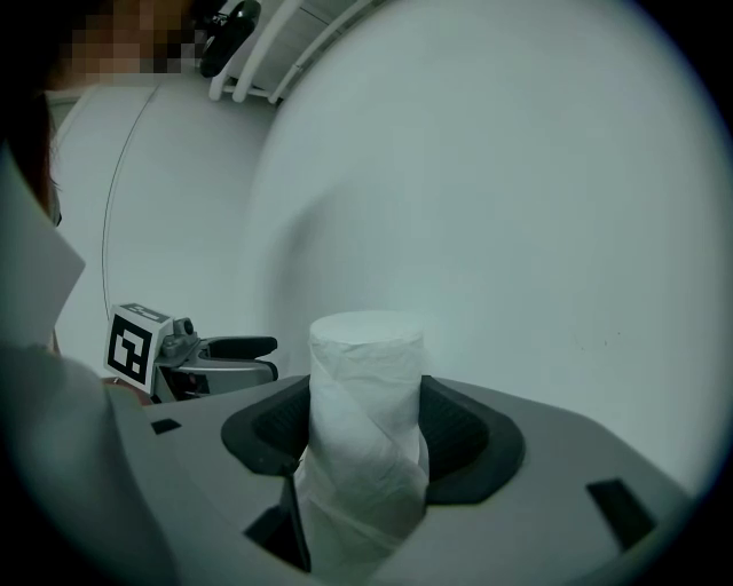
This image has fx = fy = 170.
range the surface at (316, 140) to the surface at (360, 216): 26.5 centimetres
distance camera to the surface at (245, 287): 57.8 centimetres
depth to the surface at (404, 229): 14.5 centimetres
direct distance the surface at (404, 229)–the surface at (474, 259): 6.5 centimetres
